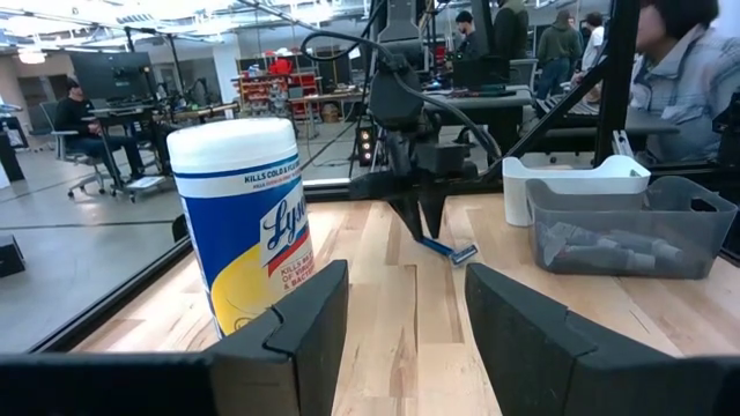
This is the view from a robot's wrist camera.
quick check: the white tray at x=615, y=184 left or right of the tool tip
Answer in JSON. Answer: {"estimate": "right"}
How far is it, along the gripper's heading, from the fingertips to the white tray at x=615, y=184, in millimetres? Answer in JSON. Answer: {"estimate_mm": 327}
